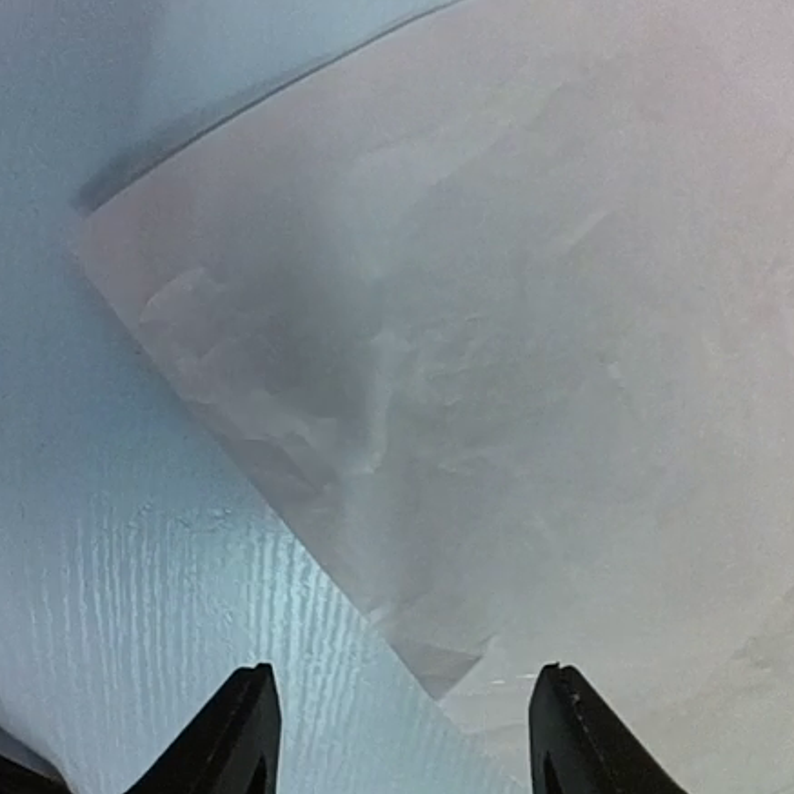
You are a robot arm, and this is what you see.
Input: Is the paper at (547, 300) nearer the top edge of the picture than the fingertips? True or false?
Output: True.
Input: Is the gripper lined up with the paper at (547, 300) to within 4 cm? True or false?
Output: False.
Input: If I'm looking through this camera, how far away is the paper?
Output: Around 17.0 cm.
